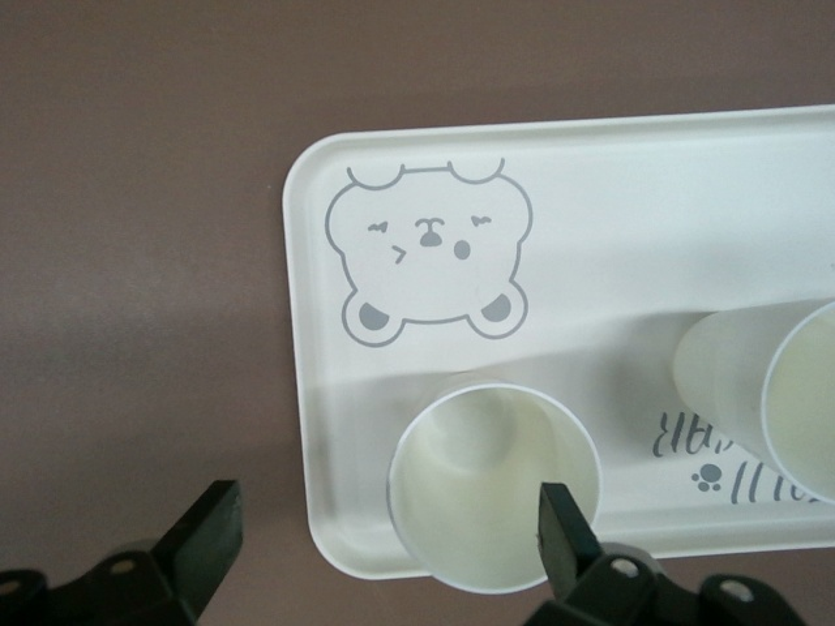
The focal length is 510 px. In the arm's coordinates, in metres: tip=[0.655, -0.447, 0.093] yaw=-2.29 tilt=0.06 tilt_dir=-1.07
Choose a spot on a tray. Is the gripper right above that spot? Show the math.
Tray: pixel (546, 257)
Going straight down, the gripper lands at: (391, 493)
Offset right in the image ~ 0.077 m
Offset up in the image ~ 0.088 m
Image right, in the arm's axes = (cos(yaw), sin(yaw)) = (cos(-2.29), sin(-2.29)) = (-0.659, -0.752)
Image up, in the arm's axes = (-sin(yaw), cos(yaw)) = (0.752, -0.659)
Move = offset right * image right + offset up * image up = 0.077 * (-0.659, -0.752) + 0.088 * (0.752, -0.659) = (0.015, -0.116) m
Goal = tip + move = (0.655, -0.447) + (0.015, -0.116) = (0.670, -0.563) m
Distance to move = sqrt(0.015**2 + (-0.116)**2) = 0.117 m
Lined up (within 0.02 m)? 0.117 >= 0.02, so no
